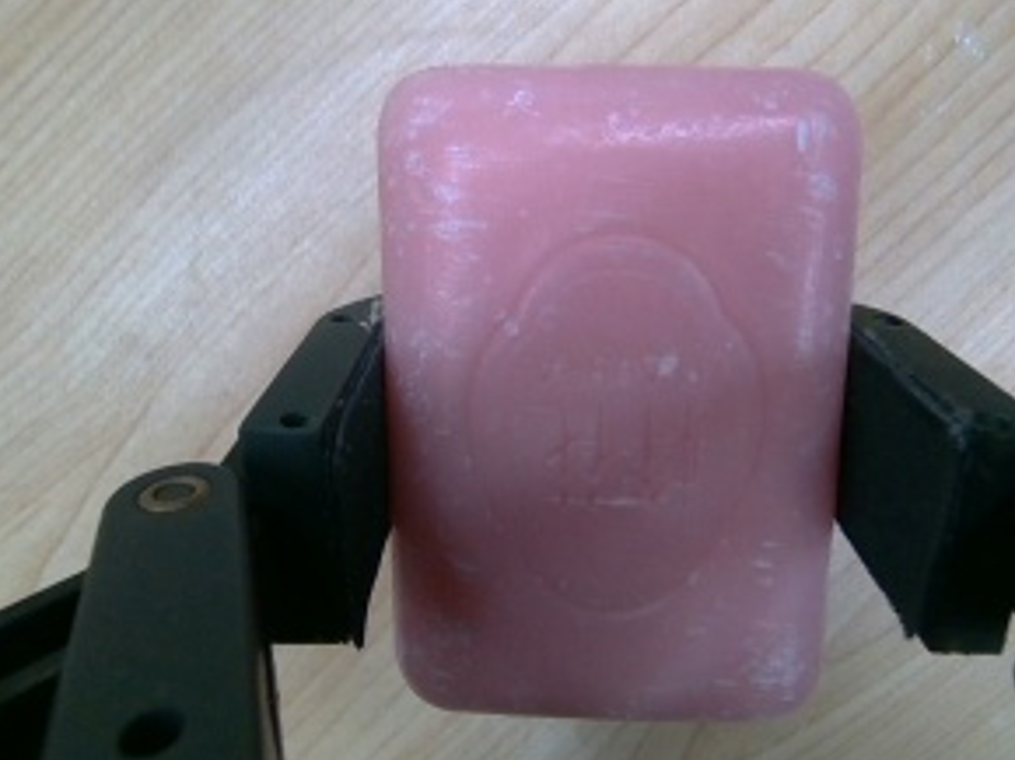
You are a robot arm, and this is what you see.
Operator: i need the depth for the pink soap bar
Give it in centimeters. Tell me briefly.
Robot: Estimated at 7.1cm.
Operator: Looking at the picture, what's the actual width of the pink soap bar? Give it in centimeters. Tell me briefly.
Robot: Maybe 4.5cm.
Operator: How long is the pink soap bar from one end to the other? Give it in centimeters. Tell me briefly.
Robot: close to 6.6cm
